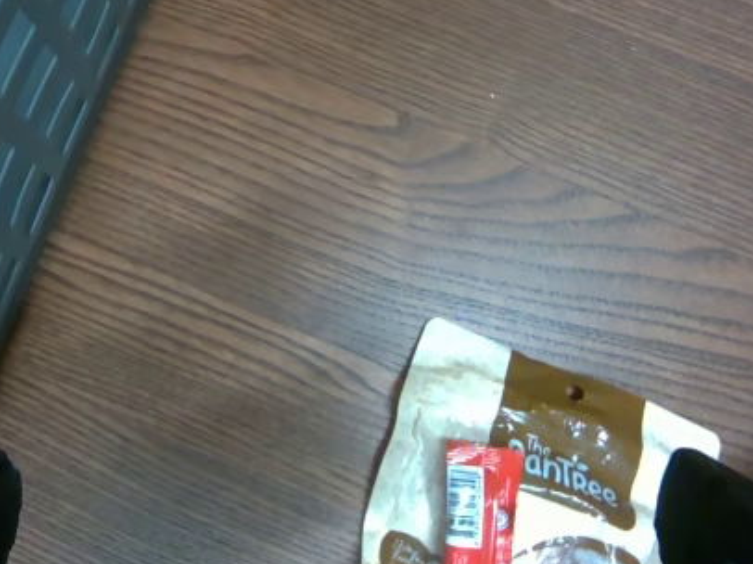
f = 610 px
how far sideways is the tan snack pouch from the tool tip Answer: Right 12.4 centimeters.
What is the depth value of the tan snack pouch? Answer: 27.7 centimeters.
